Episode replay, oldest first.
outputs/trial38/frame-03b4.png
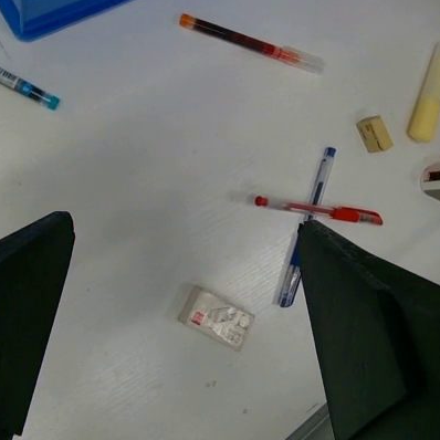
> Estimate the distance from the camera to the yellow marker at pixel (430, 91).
451 mm
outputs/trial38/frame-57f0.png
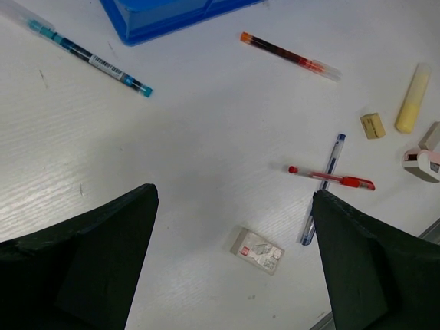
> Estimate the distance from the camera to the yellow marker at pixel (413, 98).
439 mm
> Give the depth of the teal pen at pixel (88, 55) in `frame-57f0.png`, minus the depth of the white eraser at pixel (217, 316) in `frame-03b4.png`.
-66 mm
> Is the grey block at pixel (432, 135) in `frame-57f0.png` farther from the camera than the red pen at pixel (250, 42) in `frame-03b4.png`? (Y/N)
Y
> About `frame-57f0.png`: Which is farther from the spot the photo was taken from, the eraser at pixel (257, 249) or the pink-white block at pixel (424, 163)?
The pink-white block
